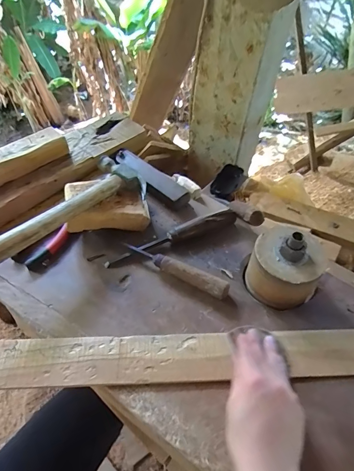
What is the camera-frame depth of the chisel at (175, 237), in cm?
55.3
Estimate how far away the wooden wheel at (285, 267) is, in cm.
48.2
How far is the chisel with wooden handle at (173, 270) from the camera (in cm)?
50.6
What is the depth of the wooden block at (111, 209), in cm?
56.5
